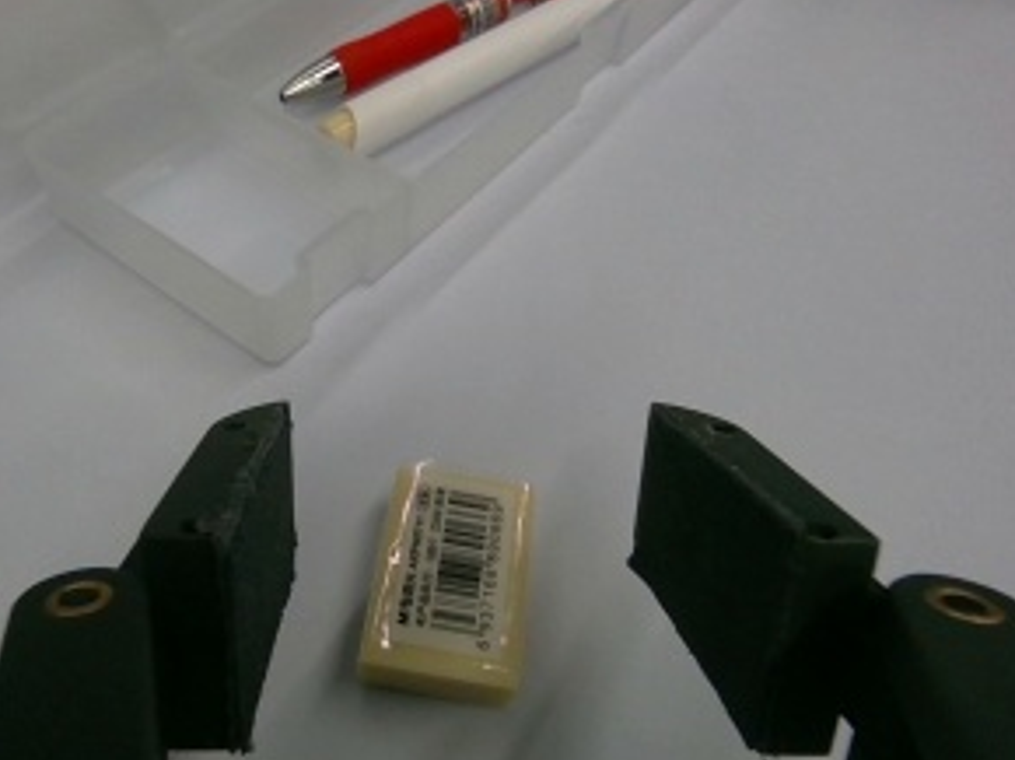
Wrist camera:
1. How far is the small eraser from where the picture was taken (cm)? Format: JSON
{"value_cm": 10.9}
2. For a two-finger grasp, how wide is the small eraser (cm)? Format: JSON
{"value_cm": 2.2}
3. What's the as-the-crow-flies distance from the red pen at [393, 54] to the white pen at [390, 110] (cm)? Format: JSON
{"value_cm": 2.6}
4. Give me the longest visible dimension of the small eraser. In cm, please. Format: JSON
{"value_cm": 3.4}
